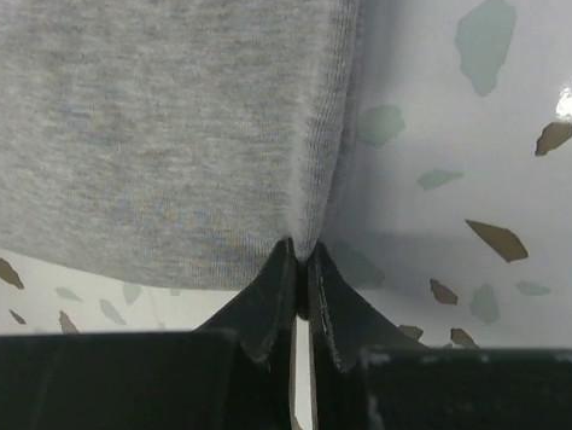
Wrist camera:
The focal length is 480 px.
front-most of the surface at (260, 275), the surface at (203, 189):
The surface at (260, 275)
the surface at (133, 418) depth value:
0.031 m
the surface at (497, 399)/the surface at (355, 23) closer to camera:
The surface at (497, 399)
the cloth at (117, 82) ↔ the surface at (133, 418) distance:
0.128 m
range to the cloth at (117, 82):
0.141 m
camera depth of the surface at (185, 15):
0.124 m
